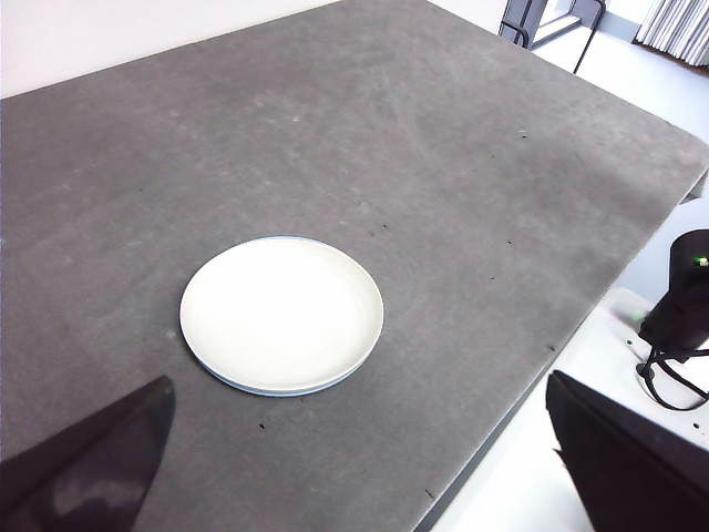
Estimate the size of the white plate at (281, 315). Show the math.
True size ≈ 20.7 cm
Opposite edges: (181, 316), (382, 316)
Size in pixels = 382 - 181 = 201 px
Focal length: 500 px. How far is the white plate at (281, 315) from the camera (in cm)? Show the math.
Distance = focal length * true size / size in pixels = 500 * 20.7 / 201 = 51.5 cm
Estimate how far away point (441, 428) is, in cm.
48.1
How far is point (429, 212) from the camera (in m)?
0.681
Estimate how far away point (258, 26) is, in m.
0.963
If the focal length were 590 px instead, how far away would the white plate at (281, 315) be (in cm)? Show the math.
Distance = focal length * true size / size in pixels = 590 * 20.7 / 201 = 60.8 cm
